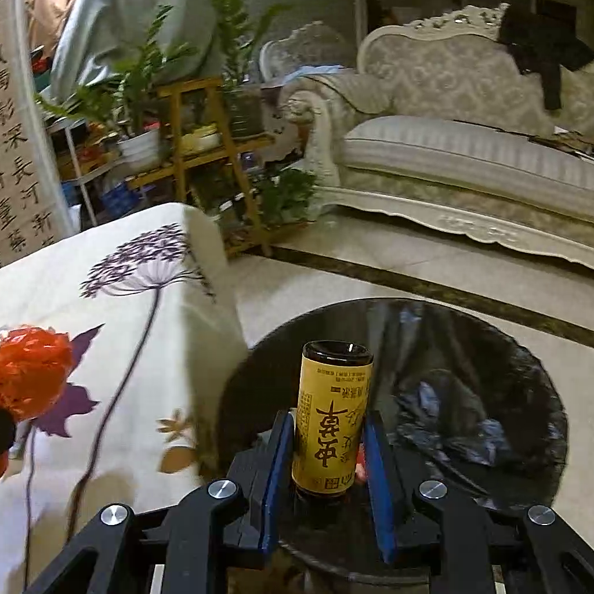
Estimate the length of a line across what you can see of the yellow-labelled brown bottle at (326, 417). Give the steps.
True size: about 2.2 cm
Edge pixels: (295, 414), (363, 422)
Apparent size = sqrt((363 - 295)^2 + (422 - 414)^2) = 68 px
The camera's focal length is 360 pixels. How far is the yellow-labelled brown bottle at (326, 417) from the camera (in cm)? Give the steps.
Distance = focal length * true size / apparent size = 360 * 2.2 / 68 = 11.6 cm
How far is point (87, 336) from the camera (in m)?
0.224
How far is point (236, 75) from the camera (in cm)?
101.2
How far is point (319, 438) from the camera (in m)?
0.108
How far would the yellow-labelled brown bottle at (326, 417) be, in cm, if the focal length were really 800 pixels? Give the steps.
Distance = focal length * true size / apparent size = 800 * 2.2 / 68 = 25.9 cm
